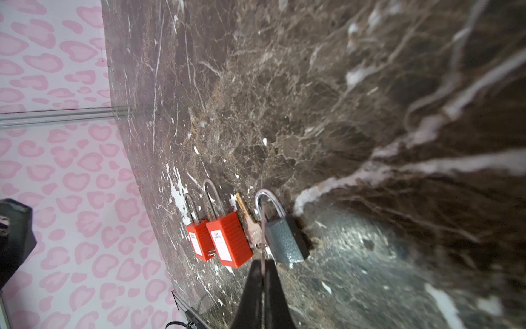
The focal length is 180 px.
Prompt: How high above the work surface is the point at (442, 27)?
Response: 0 millimeters

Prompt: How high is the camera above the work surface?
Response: 89 millimeters

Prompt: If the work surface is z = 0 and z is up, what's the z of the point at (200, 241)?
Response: 19 millimeters

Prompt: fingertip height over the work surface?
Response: 43 millimeters

